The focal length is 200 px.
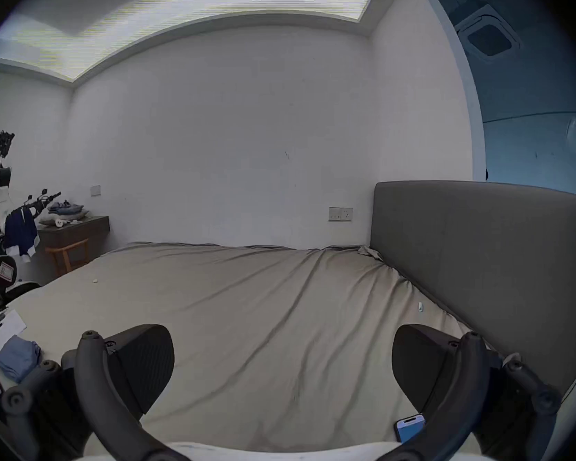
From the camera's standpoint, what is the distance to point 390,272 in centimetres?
97.2

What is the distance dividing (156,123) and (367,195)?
5.678 ft

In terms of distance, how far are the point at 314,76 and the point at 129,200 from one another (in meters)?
1.770

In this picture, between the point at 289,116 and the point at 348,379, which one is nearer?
the point at 348,379

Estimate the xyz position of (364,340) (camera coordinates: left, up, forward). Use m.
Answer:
(-0.229, -0.321, 0.493)

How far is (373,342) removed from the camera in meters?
0.478

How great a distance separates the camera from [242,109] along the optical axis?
1.201 meters

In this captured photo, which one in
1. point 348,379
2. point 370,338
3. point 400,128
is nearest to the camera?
point 348,379

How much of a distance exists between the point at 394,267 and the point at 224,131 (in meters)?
1.424

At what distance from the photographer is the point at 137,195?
4.231 feet

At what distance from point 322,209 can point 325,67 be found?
1.106 meters

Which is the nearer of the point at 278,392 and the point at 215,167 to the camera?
the point at 278,392

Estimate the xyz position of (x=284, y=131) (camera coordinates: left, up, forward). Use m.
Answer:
(0.024, 0.685, 1.249)

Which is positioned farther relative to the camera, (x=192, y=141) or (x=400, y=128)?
(x=192, y=141)

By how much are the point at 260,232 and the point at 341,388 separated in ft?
3.805

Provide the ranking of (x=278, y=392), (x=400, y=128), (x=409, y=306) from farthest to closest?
1. (x=400, y=128)
2. (x=409, y=306)
3. (x=278, y=392)

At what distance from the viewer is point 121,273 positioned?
0.801m

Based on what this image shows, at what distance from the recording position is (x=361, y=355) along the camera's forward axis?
0.432 metres

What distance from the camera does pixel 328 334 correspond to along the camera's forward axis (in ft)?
1.736

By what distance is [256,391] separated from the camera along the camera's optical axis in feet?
1.082

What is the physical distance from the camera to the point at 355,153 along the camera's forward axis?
1.293 metres

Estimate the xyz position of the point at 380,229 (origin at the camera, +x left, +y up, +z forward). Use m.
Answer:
(-0.623, 0.008, 1.229)

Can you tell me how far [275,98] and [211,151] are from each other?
590 millimetres
